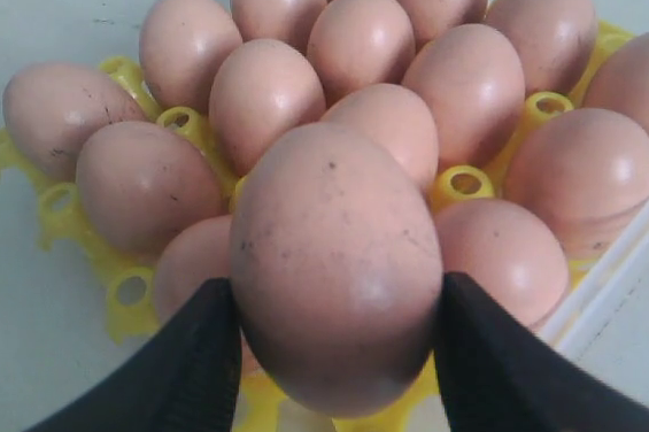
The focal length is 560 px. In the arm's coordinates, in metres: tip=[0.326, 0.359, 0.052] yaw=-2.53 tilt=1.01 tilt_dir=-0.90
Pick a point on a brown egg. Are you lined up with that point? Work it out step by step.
Brown egg: at (335, 262)
Where the gripper would land if it went straight down: (335, 319)
Error right in the picture ≈ 0.002 m
Error up in the picture ≈ -0.001 m
Picture right, in the arm's axes = (cos(yaw), sin(yaw)) = (cos(-2.53), sin(-2.53)) = (-0.819, -0.574)
Picture up, in the arm's axes = (-sin(yaw), cos(yaw)) = (0.574, -0.819)
Move = error right * picture right + error up * picture up = 0.002 * (-0.819, -0.574) + (-0.001) * (0.574, -0.819) = (-0.002, 0.000) m
Goal = tip + move = (0.326, 0.359) + (-0.002, 0.000) = (0.324, 0.359) m
Distance to move = sqrt((-0.002)^2 + 0.000^2) = 0.002 m
Lined up (within 0.02 m)? 0.002 < 0.02, so yes
